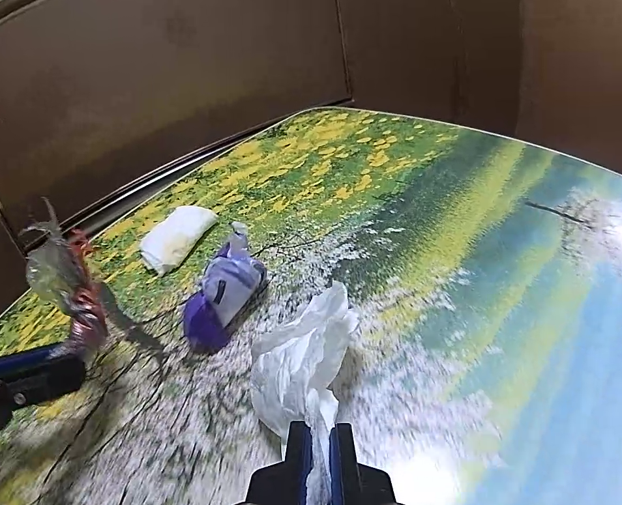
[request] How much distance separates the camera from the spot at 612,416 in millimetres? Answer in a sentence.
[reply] Seen from the camera, the spot at 612,416 lies at a depth of 143 mm.
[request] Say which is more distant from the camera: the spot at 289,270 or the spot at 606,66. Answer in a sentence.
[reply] In this photo, of the spot at 289,270 and the spot at 606,66, the more distant one is the spot at 606,66.
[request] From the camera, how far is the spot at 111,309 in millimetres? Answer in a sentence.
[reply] The spot at 111,309 has a depth from the camera of 267 mm.
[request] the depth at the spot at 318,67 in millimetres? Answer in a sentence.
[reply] The estimated depth of the spot at 318,67 from the camera is 612 mm.
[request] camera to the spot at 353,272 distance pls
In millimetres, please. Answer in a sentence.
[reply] The depth of the spot at 353,272 is 252 mm.
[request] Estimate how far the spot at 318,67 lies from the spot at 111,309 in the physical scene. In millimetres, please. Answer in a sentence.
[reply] The 3D distance between the spot at 111,309 and the spot at 318,67 comes to 511 mm.
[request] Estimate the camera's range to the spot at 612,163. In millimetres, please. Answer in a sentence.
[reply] The estimated depth of the spot at 612,163 from the camera is 805 mm.
